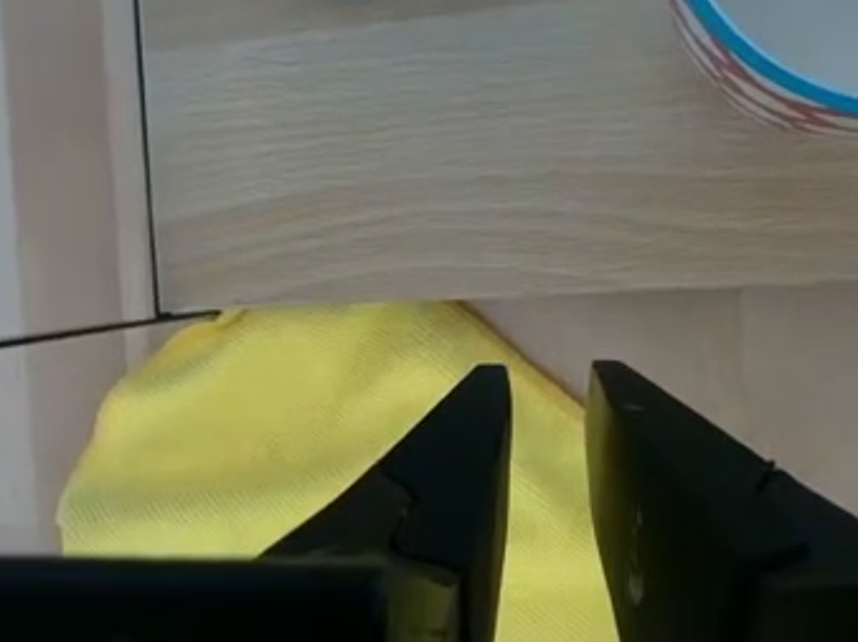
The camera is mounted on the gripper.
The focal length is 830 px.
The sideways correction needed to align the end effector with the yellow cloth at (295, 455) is 77 millimeters to the left.
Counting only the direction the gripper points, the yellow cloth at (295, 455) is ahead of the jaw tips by 160 millimeters.
